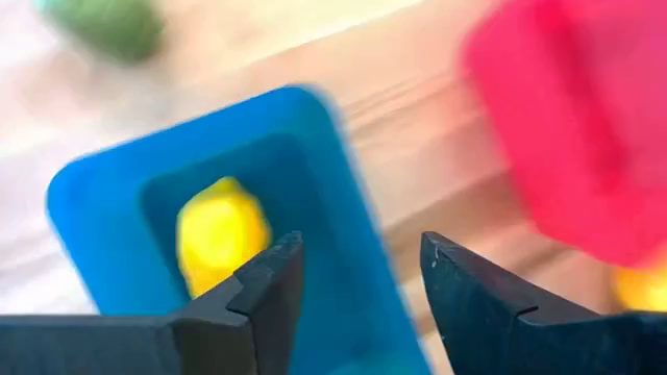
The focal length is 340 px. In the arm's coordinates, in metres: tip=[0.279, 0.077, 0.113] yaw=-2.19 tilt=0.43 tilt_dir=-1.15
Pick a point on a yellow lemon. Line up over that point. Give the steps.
Yellow lemon: pixel (217, 231)
Going straight down, the gripper lands at: (312, 222)
Gap right in the image ≈ -0.053 m
Gap up in the image ≈ 0.002 m
Image right, in the arm's axes = (cos(yaw), sin(yaw)) = (cos(-2.19), sin(-2.19)) = (-0.580, -0.814)
Image up, in the arm's axes = (-sin(yaw), cos(yaw)) = (0.814, -0.580)
Move = gap right · image right + gap up · image up = -0.053 · (-0.580, -0.814) + 0.002 · (0.814, -0.580) = (0.032, 0.042) m
Target = tip + move = (0.279, 0.077) + (0.032, 0.042) = (0.311, 0.119) m
Distance to move = √(0.032² + 0.042²) = 0.053 m
Lined up before moving (within 0.02 m)? 0.053 ≥ 0.02, so no
